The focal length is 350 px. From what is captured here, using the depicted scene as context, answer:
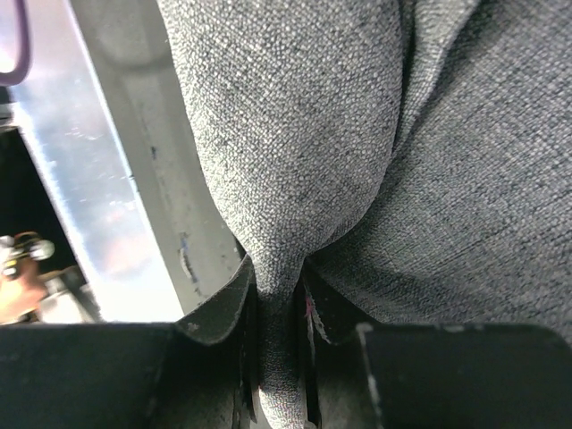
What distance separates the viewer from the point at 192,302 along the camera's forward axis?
0.27 m

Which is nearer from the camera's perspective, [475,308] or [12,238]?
[475,308]

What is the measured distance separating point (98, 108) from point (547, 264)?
0.937 feet

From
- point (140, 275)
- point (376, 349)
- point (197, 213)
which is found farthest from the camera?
point (140, 275)

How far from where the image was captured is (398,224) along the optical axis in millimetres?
104

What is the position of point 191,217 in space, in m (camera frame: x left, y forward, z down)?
(0.057, 0.216, 0.001)

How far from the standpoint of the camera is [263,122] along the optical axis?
82 mm

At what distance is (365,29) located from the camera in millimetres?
73

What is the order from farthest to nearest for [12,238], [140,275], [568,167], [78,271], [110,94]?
[78,271] > [12,238] > [140,275] > [110,94] > [568,167]

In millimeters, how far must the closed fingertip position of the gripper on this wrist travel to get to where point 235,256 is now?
54

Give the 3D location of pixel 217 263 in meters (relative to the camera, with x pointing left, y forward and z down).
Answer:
(0.041, 0.215, 0.029)

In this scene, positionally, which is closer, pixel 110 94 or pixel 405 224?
pixel 405 224

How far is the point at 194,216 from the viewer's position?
0.21 metres

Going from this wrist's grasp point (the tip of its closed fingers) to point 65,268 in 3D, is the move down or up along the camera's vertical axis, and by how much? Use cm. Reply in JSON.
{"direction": "down", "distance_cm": 11.7}

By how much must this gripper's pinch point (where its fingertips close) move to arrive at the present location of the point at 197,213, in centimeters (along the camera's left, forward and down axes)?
(4.9, 5.9, -2.2)

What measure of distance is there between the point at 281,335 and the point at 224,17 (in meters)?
0.09

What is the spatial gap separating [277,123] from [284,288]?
49 millimetres

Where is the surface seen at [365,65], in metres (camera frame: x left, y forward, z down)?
(-0.018, 0.076, -0.033)

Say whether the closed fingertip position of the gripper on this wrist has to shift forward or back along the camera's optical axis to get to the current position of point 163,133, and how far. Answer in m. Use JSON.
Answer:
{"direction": "forward", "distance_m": 0.052}

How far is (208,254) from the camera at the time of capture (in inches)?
8.57

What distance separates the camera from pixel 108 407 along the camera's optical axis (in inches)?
1.16

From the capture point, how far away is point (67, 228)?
57.6 cm

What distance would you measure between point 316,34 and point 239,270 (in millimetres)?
78

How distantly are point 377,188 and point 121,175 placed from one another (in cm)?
24.1

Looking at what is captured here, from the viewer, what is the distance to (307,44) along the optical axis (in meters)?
0.07

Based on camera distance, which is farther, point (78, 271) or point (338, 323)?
point (78, 271)

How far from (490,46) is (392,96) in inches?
0.83
